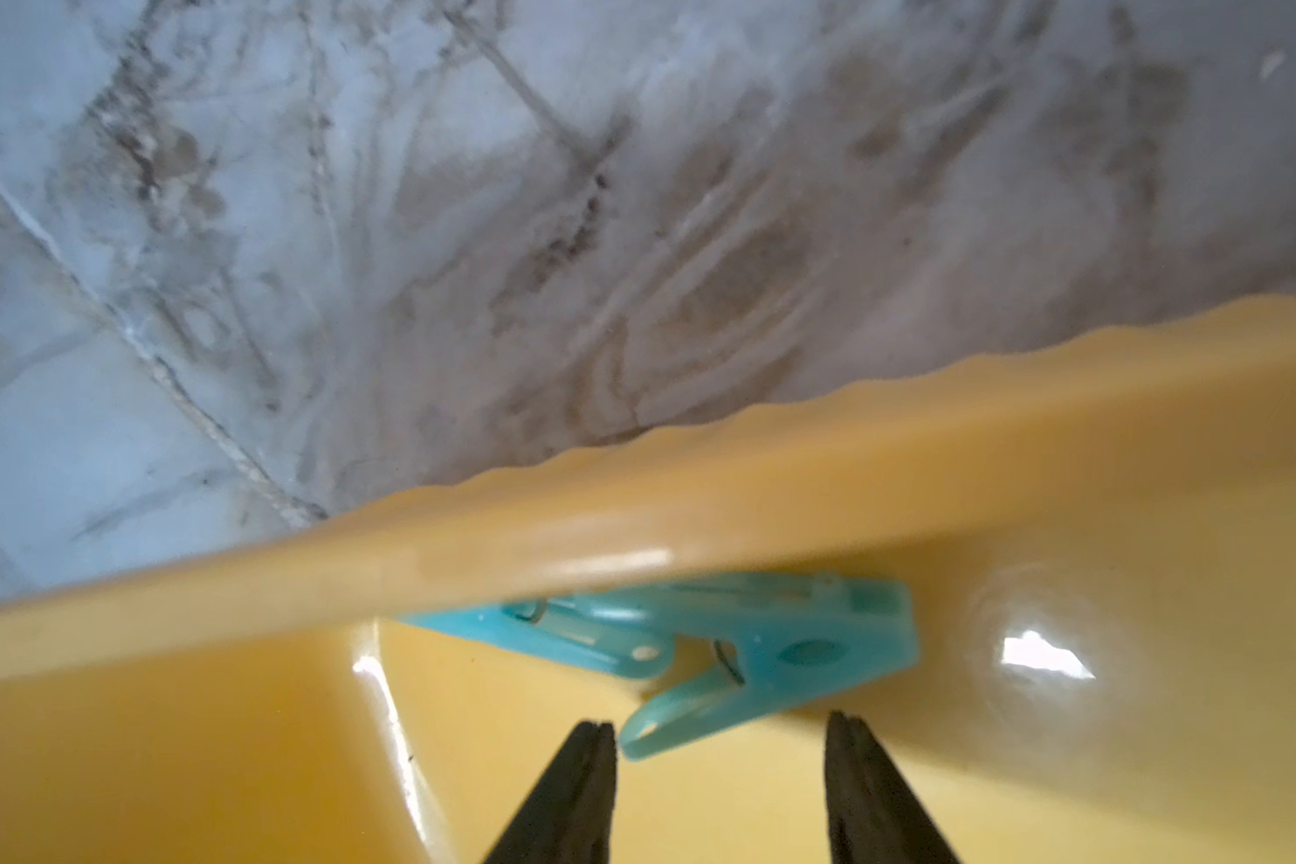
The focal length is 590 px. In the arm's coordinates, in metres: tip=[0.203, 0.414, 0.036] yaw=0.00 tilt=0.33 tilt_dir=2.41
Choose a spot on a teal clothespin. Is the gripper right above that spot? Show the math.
Teal clothespin: pixel (807, 634)
Spot straight below the gripper: (732, 733)
Error right in the image ≈ 0.012 m
Error up in the image ≈ 0.019 m
Image right, in the arm's axes = (cos(yaw), sin(yaw)) = (cos(0.00), sin(0.00)) = (1.000, 0.000)
Image up, in the arm's axes = (-sin(yaw), cos(yaw)) = (0.000, 1.000)
Move = error right * image right + error up * image up = 0.012 * (1.000, 0.000) + 0.019 * (0.000, 1.000) = (0.012, 0.019) m
Target = tip + move = (0.203, 0.414) + (0.012, 0.019) = (0.215, 0.433) m
Length of the move = sqrt(0.012^2 + 0.019^2) = 0.022 m
Lined up (within 0.02 m)? 0.022 >= 0.02, so no
